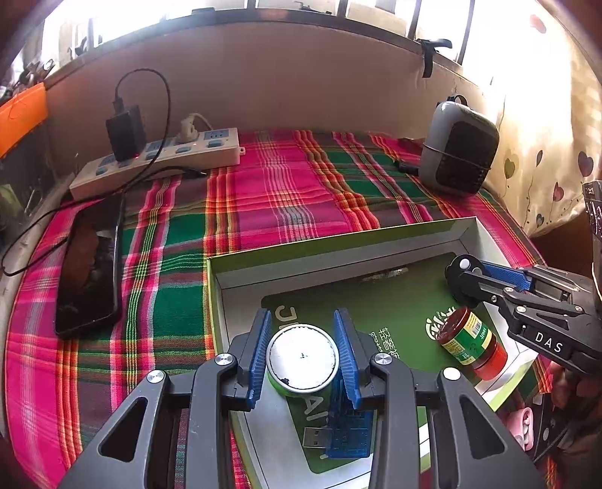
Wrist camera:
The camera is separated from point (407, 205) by 23.7 centimeters.
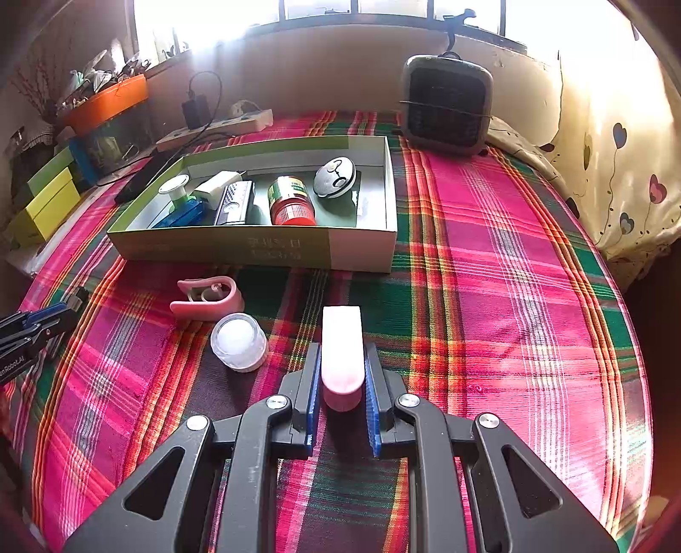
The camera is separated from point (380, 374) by 9.4 centimeters.
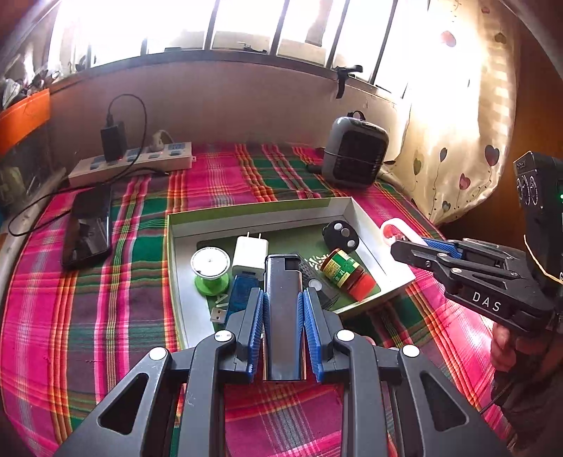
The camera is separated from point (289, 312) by 11.3 centimeters.
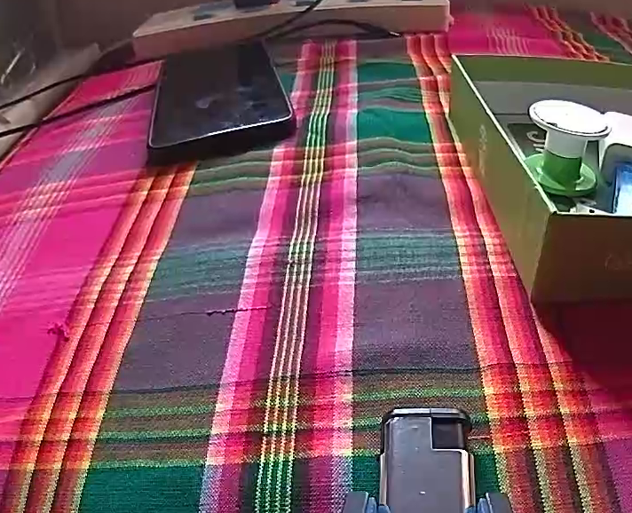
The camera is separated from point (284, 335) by 16.9 centimeters.
